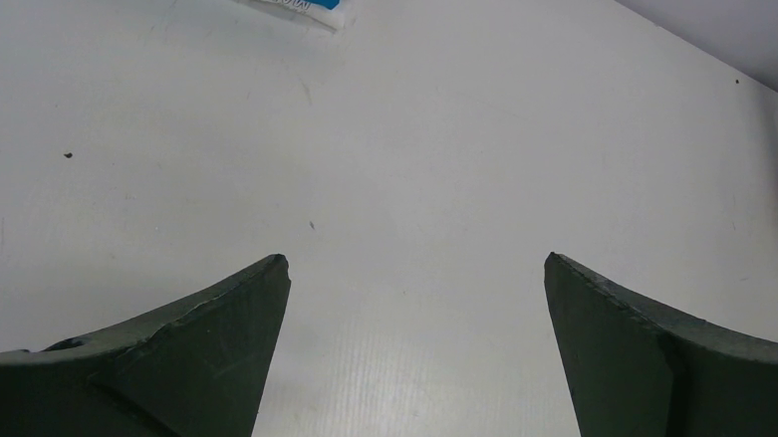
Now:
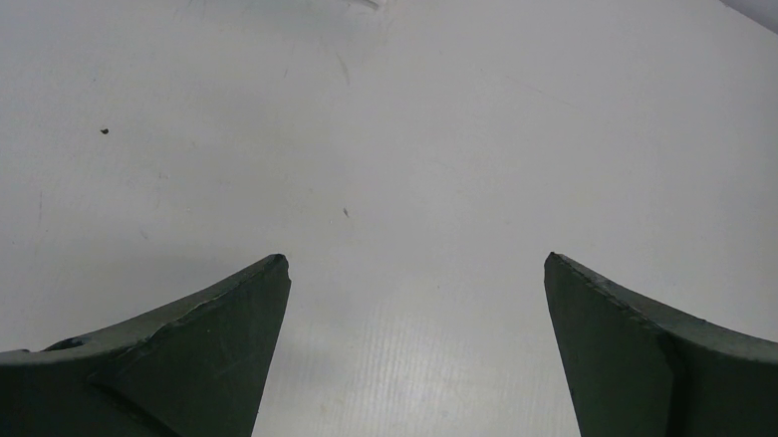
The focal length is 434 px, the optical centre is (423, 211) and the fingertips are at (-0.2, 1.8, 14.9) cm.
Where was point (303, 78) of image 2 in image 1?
[265, 99]
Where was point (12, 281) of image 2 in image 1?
out of view
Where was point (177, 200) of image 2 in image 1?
[144, 220]
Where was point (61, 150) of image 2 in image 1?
[23, 175]
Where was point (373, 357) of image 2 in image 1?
[344, 363]
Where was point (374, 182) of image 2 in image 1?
[339, 196]
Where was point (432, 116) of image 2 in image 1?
[393, 133]
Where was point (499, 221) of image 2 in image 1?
[464, 230]
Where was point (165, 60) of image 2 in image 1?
[129, 85]
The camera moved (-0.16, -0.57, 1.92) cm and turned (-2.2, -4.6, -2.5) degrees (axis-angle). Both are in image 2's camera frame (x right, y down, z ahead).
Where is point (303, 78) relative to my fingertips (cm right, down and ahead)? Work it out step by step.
Match in image 1: (265, 99)
Lens distortion: small
Corrected for the turn = (265, 99) rotated by (2.2, 4.6, 2.5) degrees = (307, 78)
Parallax in x = 307 - 303 = 4 px, too small to triangulate
Depth ~ 33.6 cm
Right of the camera ~ -9.4 cm
Down from the camera ~ -10.4 cm
Offset = (right, down, depth) - fingertips = (-9.4, -10.4, 33.6) - (-0.2, 1.8, 14.9) = (-9.2, -12.2, 18.7) cm
Between the fingers? no
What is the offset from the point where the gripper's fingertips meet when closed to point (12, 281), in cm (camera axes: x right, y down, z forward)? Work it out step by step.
Match in image 1: out of view, so can't triangulate
Depth ~ 24.3 cm
Right of the camera ~ -23.4 cm
Down from the camera ~ 4.0 cm
Offset = (right, down, depth) - fingertips = (-23.4, 4.0, 24.3) - (-0.2, 1.8, 14.9) = (-23.2, 2.2, 9.4) cm
Between the fingers? no
